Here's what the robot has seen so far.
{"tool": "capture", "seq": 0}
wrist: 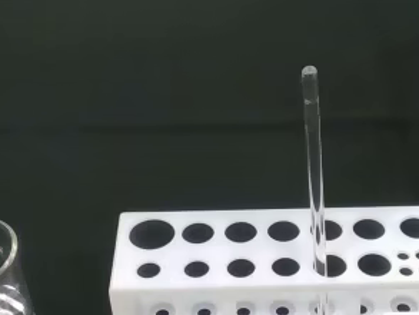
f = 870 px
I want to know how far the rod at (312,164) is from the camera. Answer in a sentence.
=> I'd estimate 48.1 cm.
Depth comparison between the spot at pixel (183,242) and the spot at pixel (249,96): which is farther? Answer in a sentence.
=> My answer is the spot at pixel (249,96).
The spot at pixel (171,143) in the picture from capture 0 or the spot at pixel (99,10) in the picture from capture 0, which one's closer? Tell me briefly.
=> The spot at pixel (171,143) in the picture from capture 0.
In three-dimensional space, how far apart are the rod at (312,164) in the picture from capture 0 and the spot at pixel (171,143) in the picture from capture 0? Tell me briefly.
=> Around 32.1 cm.
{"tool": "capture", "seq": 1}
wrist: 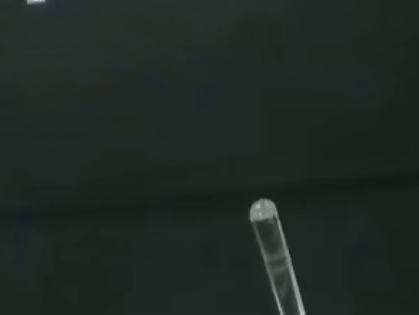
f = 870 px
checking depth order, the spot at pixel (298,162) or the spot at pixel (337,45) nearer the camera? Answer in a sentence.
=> That would be the spot at pixel (298,162).
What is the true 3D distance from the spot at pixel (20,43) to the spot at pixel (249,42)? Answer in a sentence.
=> I'd say 21.0 cm.
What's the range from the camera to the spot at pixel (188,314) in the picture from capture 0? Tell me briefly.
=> Estimated at 55.7 cm.
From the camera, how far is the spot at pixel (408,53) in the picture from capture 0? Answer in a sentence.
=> It's about 88.1 cm away.
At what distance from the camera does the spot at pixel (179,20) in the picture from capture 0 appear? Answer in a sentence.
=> The spot at pixel (179,20) in the picture from capture 0 sits about 94.6 cm away.
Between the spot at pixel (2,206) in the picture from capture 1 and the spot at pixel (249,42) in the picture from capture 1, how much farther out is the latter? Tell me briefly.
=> Roughly 11.1 cm.
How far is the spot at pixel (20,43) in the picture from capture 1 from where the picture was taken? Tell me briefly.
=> Roughly 80.3 cm.
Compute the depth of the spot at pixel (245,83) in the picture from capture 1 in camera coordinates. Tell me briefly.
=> 70.5 cm.
